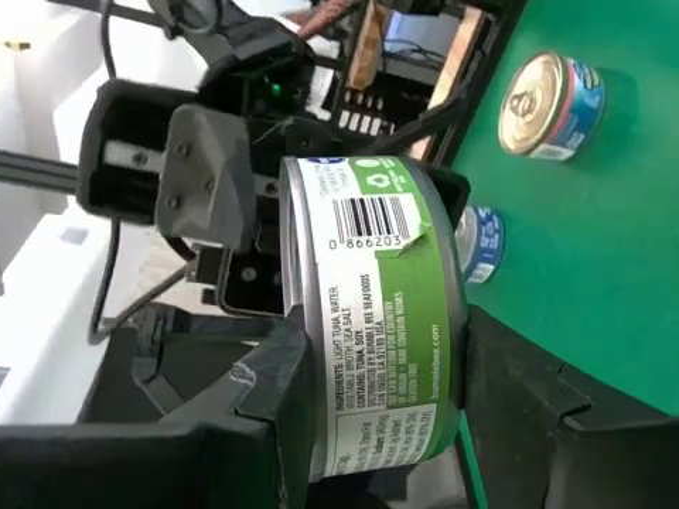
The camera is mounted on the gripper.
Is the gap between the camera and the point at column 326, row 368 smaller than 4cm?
No.
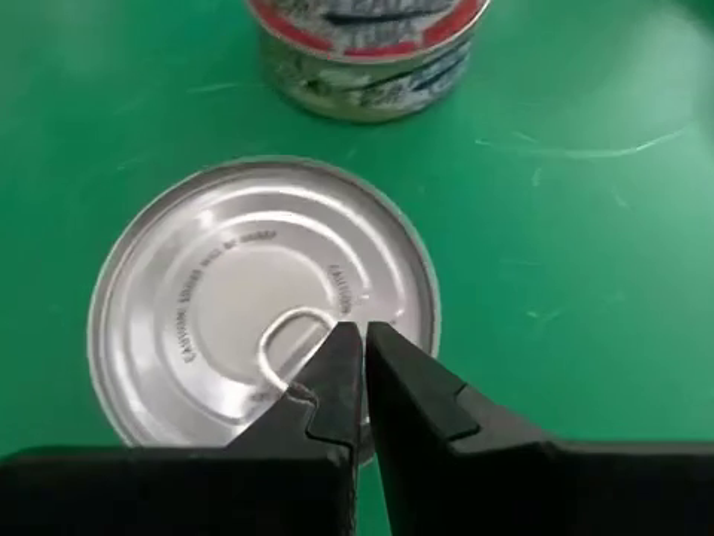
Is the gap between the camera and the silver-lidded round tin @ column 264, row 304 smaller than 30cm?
Yes.
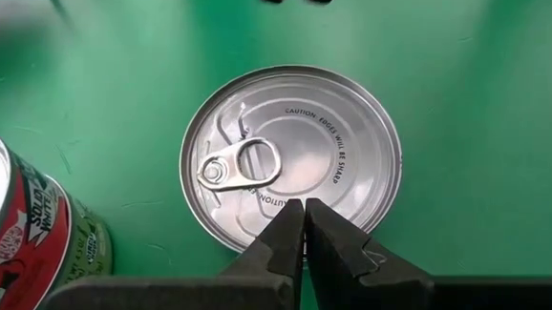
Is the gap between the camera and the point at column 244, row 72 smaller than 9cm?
No.
